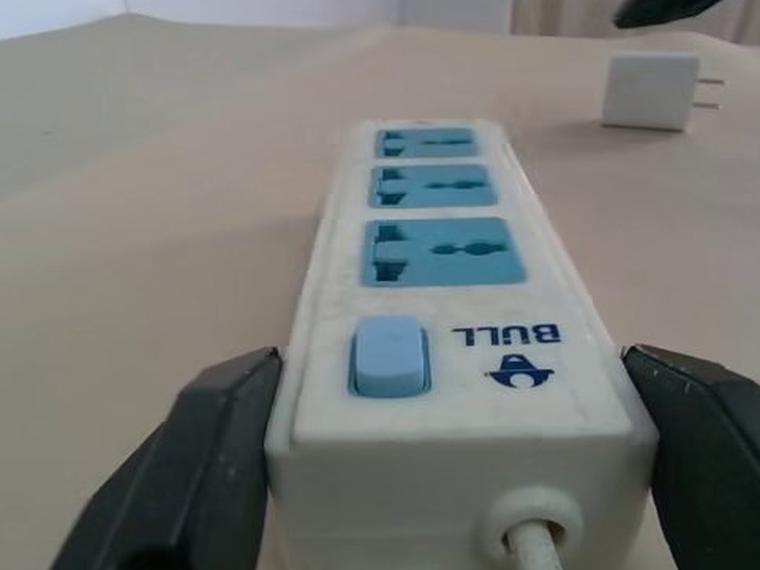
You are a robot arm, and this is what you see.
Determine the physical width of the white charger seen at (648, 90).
approx. 4.3 cm
